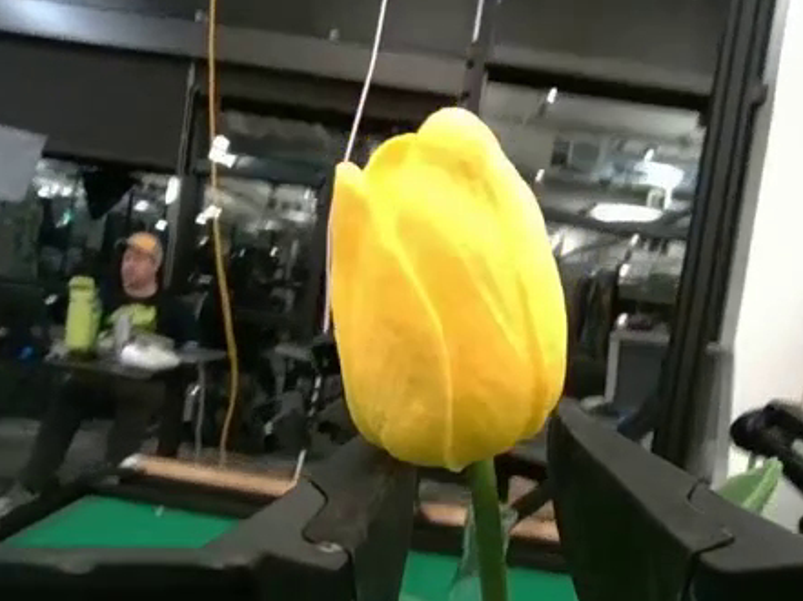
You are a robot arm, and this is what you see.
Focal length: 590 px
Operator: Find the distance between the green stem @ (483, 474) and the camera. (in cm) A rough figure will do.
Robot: 10 cm.
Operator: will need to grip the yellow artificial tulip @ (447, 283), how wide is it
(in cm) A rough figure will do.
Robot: 3 cm.
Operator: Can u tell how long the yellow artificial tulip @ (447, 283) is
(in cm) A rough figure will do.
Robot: 5 cm.
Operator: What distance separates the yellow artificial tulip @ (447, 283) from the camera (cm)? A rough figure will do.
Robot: 8 cm.
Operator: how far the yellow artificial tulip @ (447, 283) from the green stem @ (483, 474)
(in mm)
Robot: 34 mm.
